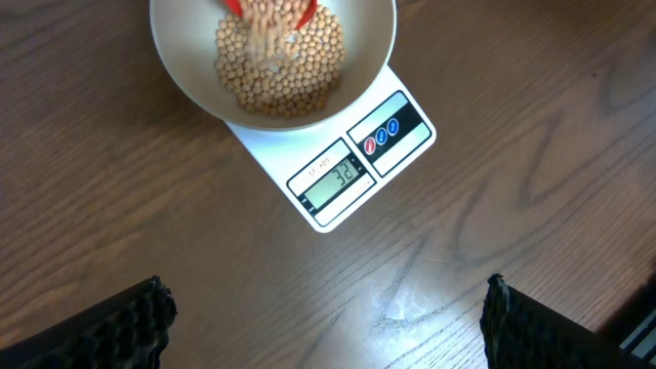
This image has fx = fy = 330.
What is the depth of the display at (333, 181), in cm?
30.1
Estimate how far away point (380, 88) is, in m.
0.31
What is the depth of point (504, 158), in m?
0.34
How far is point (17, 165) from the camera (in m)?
0.30
